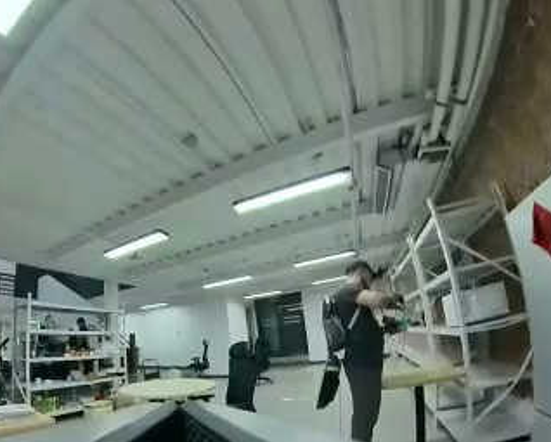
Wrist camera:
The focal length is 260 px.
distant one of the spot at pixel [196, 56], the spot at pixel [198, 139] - The spot at pixel [198, 139].
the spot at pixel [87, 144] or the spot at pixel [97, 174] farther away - The spot at pixel [97, 174].
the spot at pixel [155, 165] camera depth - 2.40 metres.
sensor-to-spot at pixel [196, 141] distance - 2.28 metres.
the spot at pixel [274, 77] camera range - 1.91 metres.
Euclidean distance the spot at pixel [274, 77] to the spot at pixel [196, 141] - 0.85 metres.
